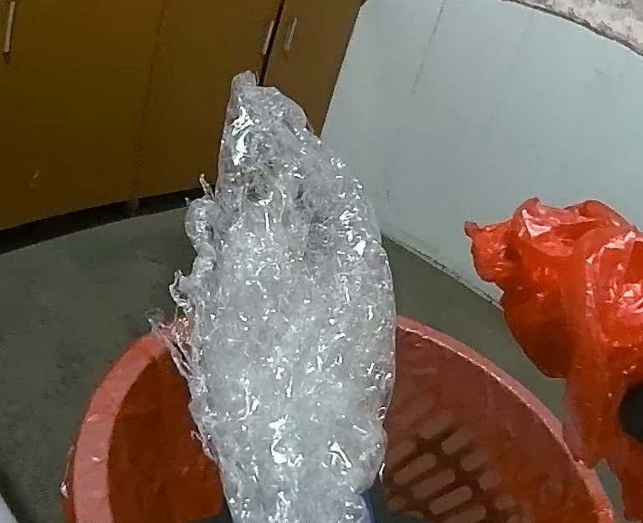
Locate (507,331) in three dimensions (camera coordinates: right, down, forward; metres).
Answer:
(0.538, 0.189, 1.406)

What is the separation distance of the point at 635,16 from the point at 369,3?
831 mm

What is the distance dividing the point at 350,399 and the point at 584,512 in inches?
8.62

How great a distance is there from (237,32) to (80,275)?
0.738m

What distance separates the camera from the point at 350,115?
5.528 feet

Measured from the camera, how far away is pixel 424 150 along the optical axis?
5.121 ft

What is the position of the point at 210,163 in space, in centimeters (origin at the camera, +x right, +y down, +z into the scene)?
(-31.7, -28.9, 145.1)

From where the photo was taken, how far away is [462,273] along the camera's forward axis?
1.572 m

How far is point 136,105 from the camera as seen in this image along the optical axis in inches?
45.35

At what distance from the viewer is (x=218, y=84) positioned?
1.314 metres

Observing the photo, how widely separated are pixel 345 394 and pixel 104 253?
1.211 meters

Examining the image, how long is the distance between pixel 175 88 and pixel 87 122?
0.813 ft

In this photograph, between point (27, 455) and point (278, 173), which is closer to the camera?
point (278, 173)

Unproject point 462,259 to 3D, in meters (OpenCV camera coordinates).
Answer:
(0.438, -0.013, 1.565)

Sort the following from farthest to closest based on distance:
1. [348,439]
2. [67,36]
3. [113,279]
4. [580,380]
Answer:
[113,279], [67,36], [580,380], [348,439]

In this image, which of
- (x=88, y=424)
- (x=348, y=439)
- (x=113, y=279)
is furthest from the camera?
(x=113, y=279)

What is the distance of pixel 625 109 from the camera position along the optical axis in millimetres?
1171

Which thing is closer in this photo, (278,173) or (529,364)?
(278,173)

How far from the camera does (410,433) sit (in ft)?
1.117

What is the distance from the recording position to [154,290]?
1114 millimetres

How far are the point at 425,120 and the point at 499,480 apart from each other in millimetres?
1381

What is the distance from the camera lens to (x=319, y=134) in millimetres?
1763
